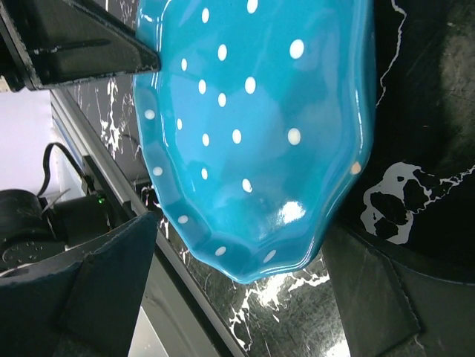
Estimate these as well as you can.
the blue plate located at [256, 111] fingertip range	6 centimeters
